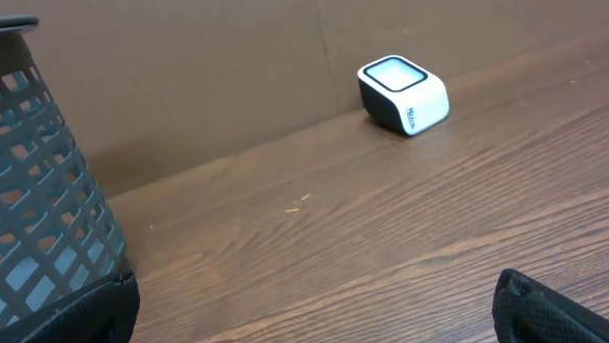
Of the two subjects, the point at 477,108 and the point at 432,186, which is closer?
the point at 432,186

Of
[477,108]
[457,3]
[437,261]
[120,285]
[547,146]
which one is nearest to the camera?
[120,285]

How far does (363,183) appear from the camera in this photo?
1.394 ft

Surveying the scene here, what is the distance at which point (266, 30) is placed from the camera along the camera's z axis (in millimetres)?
545

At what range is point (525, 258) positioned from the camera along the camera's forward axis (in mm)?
269

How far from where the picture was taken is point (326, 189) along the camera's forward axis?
0.44m

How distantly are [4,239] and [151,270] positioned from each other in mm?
168

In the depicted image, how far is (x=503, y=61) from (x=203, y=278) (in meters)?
0.64

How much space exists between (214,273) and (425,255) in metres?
0.22

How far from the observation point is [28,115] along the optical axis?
0.30 m

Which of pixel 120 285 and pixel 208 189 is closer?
pixel 120 285

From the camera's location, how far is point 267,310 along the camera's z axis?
11.89 inches

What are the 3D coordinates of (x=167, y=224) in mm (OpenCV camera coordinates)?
(-194, 75, 480)

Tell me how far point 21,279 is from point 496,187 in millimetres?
429

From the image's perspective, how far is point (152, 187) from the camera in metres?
0.60

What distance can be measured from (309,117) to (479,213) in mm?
371

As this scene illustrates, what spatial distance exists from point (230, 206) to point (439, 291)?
0.30 metres

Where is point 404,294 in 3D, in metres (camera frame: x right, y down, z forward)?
(0.082, 0.101, 0.275)

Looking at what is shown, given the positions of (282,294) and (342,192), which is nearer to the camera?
(282,294)

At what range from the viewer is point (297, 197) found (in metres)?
0.44

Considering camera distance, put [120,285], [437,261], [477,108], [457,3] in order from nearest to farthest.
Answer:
1. [120,285]
2. [437,261]
3. [477,108]
4. [457,3]

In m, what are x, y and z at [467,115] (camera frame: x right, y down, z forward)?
(0.243, -0.083, 0.493)

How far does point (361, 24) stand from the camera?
56.4cm
